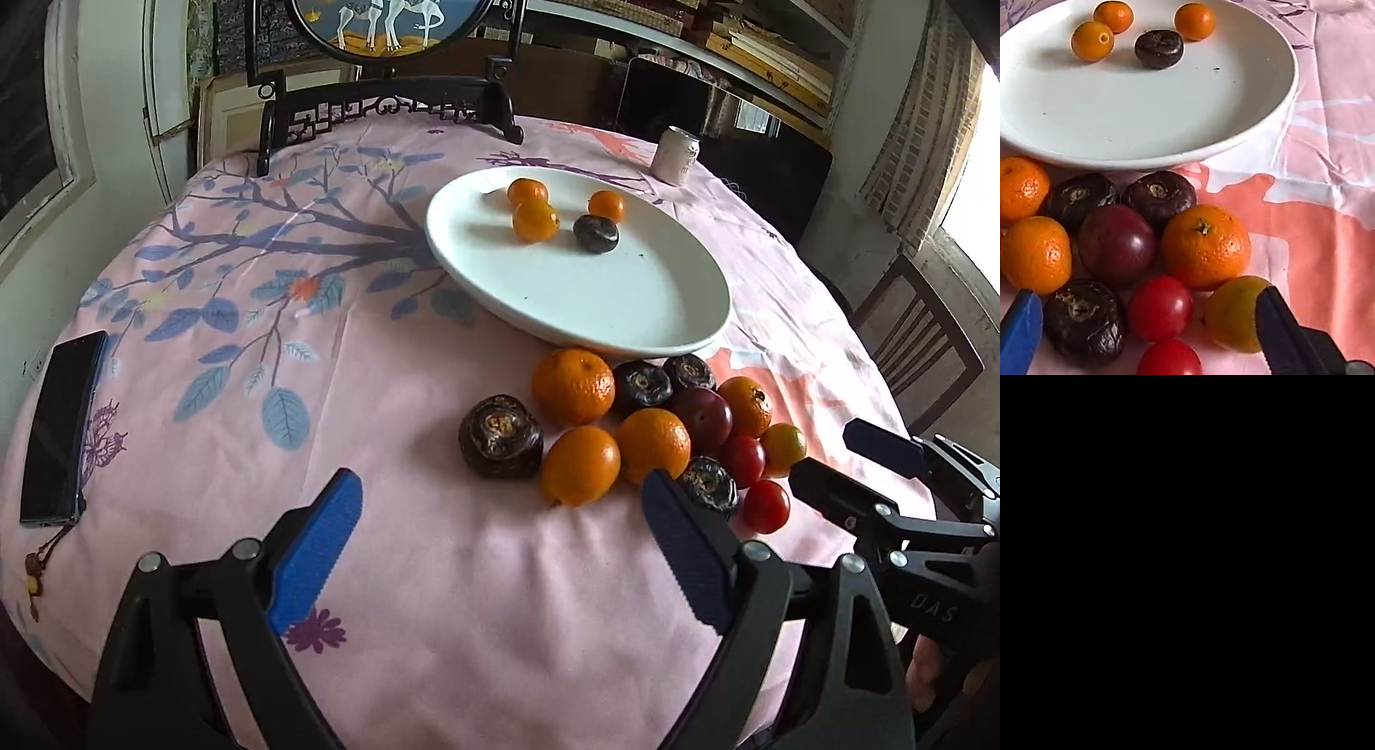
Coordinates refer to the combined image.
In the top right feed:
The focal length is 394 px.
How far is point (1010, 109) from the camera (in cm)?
28.2
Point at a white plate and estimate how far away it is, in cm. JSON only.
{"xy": [1093, 122], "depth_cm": 27.8}
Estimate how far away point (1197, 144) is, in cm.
25.5
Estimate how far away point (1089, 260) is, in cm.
18.5
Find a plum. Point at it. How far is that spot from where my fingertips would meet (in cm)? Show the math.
Where the fingertips would meet: pixel (1154, 302), depth ≈ 12.9 cm
Plum: pixel (1117, 248), depth ≈ 18.1 cm
Forward = object depth - fingertip depth = 18.1 - 12.9 = 5.2 cm
Right of the fingertips ≈ -1.7 cm
Down from the fingertips ≈ -1.1 cm
Distance = √(forward² + right² + down²) = √(5.2² + (-1.7)² + (-1.1)²) = 5.6 cm
